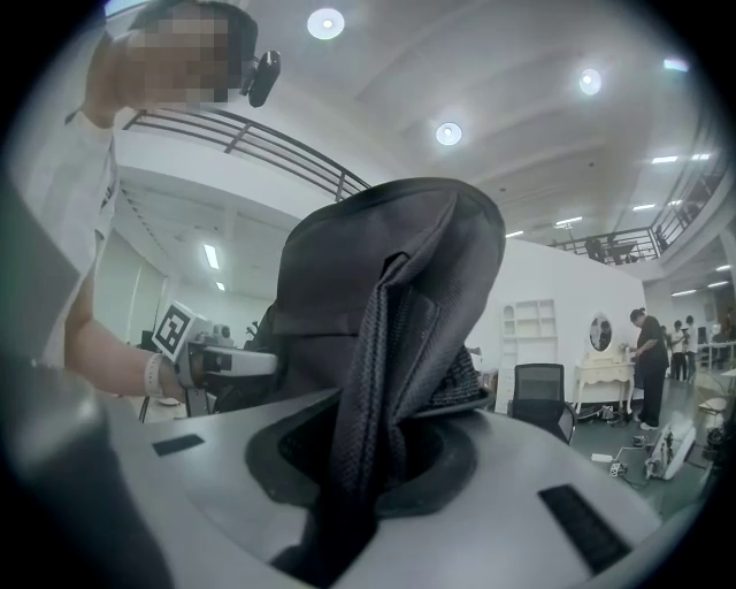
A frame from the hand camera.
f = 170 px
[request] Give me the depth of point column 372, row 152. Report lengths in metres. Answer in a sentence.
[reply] The distance between the lens and point column 372, row 152 is 2.855 metres.
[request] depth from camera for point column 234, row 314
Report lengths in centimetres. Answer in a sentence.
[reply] The distance between the lens and point column 234, row 314 is 462.1 centimetres.
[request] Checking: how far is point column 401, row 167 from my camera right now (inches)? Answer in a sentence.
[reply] Point column 401, row 167 appears at a camera distance of 132.8 inches.
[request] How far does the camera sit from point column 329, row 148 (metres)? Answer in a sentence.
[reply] In this image, the depth of point column 329, row 148 is roughly 2.331 metres.
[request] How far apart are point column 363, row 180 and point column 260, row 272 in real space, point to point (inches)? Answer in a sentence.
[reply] The real-world distance between point column 363, row 180 and point column 260, row 272 is approximately 111.1 inches.
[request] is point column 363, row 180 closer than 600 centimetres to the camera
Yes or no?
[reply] yes
